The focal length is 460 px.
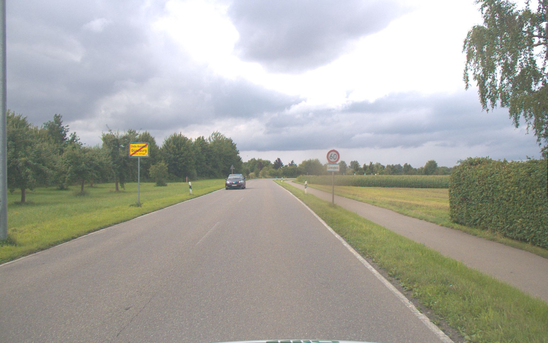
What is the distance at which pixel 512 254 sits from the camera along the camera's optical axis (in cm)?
1191

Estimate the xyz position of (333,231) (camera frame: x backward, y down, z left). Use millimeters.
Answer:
(-11934, 1555, -1418)

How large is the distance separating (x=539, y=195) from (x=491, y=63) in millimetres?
3931

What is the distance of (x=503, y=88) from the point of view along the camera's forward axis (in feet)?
47.7

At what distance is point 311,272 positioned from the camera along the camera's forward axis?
7.14m

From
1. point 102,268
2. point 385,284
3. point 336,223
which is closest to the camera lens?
point 385,284

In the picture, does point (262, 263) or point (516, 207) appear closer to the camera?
point (262, 263)

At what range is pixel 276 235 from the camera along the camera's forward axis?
10.9 metres

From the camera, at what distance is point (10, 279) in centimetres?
668

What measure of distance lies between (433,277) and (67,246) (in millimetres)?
7452

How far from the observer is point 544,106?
14.4 m

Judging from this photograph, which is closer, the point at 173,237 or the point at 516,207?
the point at 173,237

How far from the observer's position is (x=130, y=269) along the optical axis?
23.9 ft

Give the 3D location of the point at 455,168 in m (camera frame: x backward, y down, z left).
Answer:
(-18.79, -0.02, -7.21)

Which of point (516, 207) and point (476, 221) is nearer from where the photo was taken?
point (516, 207)

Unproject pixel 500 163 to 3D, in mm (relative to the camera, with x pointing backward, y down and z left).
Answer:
(-15709, -165, -7556)

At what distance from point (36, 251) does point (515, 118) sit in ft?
52.9

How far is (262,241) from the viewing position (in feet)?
33.3

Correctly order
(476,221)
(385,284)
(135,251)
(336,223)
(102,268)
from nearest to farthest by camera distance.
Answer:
(385,284) → (102,268) → (135,251) → (336,223) → (476,221)

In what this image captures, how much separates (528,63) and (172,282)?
39.9 ft

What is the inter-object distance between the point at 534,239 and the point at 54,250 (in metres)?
12.3

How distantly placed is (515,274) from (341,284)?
192 inches

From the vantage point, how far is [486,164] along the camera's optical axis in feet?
56.6
